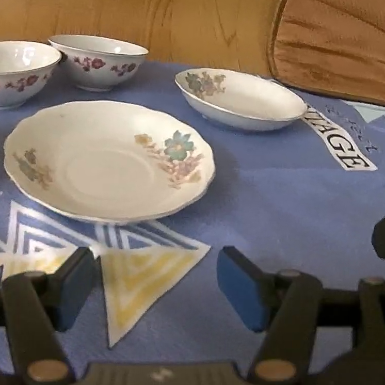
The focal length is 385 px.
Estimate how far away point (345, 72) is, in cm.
49.6
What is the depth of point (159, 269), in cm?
17.1
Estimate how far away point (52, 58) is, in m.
0.295
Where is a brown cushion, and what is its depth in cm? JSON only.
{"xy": [369, 13], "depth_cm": 46.9}
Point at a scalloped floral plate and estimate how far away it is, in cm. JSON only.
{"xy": [108, 160], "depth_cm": 23.5}
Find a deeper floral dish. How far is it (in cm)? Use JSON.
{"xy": [239, 101], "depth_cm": 35.5}
